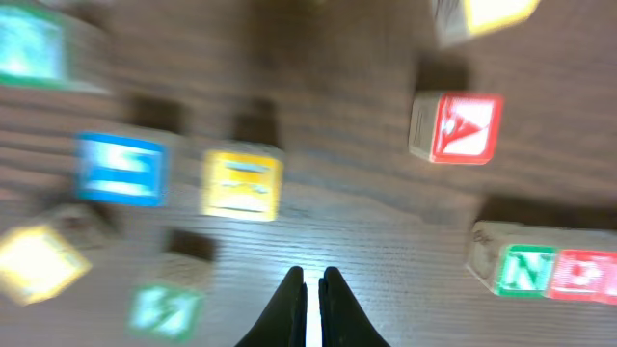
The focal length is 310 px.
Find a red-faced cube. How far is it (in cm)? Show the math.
Position in the image: (455, 117)
Endpoints: (452, 163), (458, 92)
Size in pixels = sqrt((458 - 452)**2 + (163 - 92)**2) = 71 px
True size ~ 3.2 cm
Distance from the camera = focal length * true size / size in pixels = 310 * 3.2 / 71 = 14.0 cm
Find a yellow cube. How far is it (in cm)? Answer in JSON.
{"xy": [43, 264], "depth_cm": 14.5}
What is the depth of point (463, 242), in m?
0.190
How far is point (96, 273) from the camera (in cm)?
18.0
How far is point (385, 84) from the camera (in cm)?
16.5
